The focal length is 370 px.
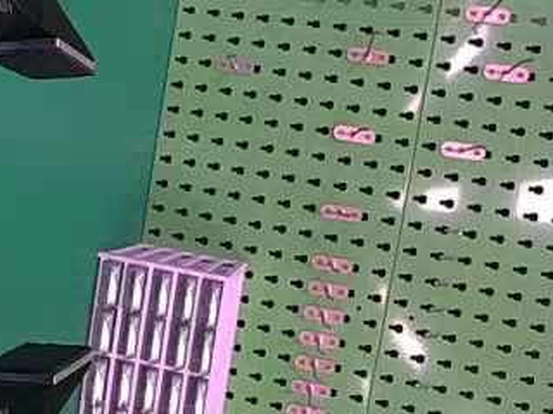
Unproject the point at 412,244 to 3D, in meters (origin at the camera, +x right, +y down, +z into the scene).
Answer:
(0.254, 0.070, 0.701)

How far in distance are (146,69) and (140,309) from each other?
1.354 ft

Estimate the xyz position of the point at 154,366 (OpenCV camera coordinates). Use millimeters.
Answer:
(-196, 257, 592)

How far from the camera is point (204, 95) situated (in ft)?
2.400

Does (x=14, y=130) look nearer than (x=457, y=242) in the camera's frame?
Yes

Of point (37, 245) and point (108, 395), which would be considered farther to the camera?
point (108, 395)

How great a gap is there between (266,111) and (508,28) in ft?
1.516

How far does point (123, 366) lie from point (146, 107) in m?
0.450

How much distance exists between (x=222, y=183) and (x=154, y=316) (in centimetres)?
27.6

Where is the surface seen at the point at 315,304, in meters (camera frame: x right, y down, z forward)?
(0.075, 0.189, 0.720)

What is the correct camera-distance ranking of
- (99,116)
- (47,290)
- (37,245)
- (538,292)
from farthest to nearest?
(538,292), (99,116), (47,290), (37,245)

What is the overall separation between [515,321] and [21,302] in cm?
81.8

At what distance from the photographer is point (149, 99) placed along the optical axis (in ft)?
2.248

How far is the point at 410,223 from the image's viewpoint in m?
0.730

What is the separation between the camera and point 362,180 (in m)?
0.708

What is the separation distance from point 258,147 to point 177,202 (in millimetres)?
196

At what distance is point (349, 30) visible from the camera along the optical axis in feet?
2.310

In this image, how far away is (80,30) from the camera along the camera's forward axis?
472 mm

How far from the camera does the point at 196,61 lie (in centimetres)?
73.2

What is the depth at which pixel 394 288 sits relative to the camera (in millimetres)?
706

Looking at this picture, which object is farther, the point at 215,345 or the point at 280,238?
the point at 280,238

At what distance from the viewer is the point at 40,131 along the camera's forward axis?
43.5cm

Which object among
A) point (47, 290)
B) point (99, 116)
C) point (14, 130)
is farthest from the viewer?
point (99, 116)
